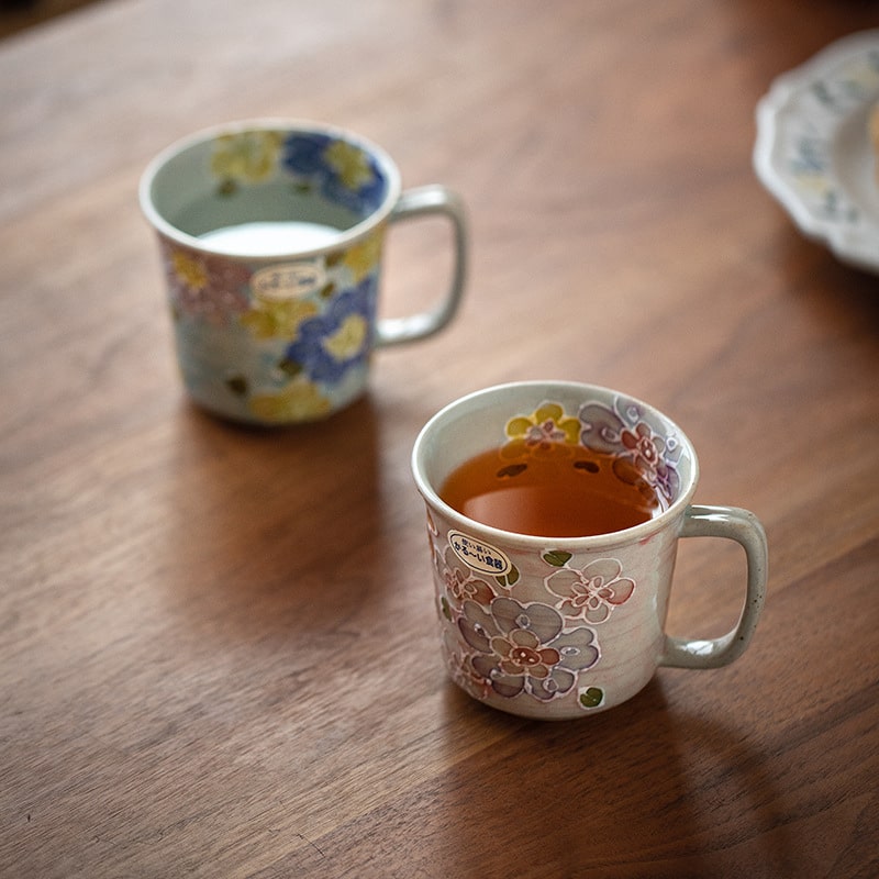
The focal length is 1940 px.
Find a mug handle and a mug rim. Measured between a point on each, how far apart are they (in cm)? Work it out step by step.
Mug handle: at (753, 596), depth ~ 59.6 cm
Mug rim: at (551, 540), depth ~ 56.1 cm
Gap across the image ~ 6.7 cm
Depth gap = 59.6 - 56.1 = 3.5 cm
Straight-line distance = sqrt(gap across the image**2 + depth gap**2) = sqrt(6.7**2 + 3.5**2) = 7.6 cm
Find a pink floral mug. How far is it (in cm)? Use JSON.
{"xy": [570, 582], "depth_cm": 57.0}
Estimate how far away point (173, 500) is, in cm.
71.5
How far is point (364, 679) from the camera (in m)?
0.635
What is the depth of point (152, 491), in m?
0.719
